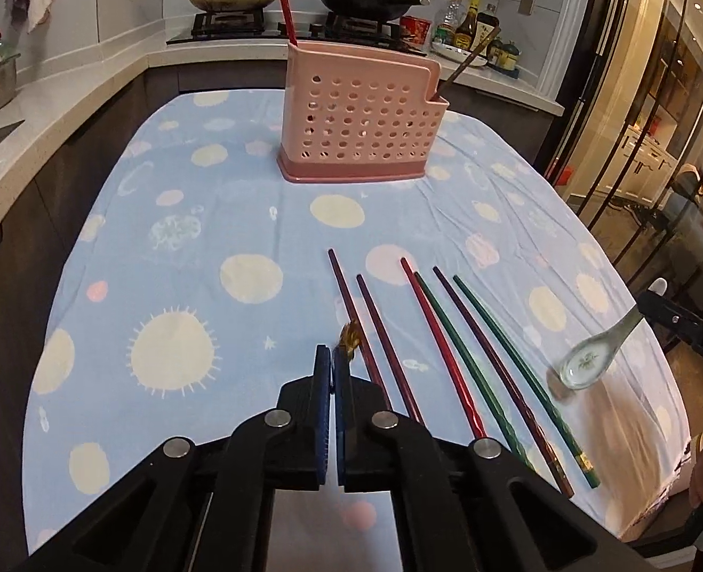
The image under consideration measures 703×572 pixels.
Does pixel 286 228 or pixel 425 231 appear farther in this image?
pixel 425 231

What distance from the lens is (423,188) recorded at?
382 mm

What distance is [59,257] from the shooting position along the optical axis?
0.355m

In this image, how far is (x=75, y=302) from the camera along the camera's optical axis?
0.194 meters

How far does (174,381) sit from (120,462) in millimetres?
68

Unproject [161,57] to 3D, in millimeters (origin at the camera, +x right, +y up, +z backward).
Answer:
(-456, 553, -555)

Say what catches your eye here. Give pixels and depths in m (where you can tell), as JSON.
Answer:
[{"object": "red chopstick", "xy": [284, 2]}, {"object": "dark stick", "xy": [464, 66]}, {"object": "pink holder", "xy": [357, 127], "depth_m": 0.305}, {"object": "white ceramic spoon", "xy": [592, 354], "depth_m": 0.208}]

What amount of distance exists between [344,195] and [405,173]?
96 millimetres

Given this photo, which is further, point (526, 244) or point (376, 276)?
point (526, 244)

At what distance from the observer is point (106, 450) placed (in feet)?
0.462

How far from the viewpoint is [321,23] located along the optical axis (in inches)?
38.08

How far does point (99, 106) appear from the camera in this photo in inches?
15.47

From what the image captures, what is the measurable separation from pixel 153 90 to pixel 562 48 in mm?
1331

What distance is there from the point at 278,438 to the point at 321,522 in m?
0.129

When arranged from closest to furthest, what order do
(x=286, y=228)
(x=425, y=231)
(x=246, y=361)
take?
1. (x=246, y=361)
2. (x=286, y=228)
3. (x=425, y=231)

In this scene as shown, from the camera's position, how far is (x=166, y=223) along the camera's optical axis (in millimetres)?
267

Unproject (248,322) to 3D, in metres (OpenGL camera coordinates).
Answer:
(-0.072, -0.027, -0.224)

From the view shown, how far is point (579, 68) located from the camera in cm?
76.0
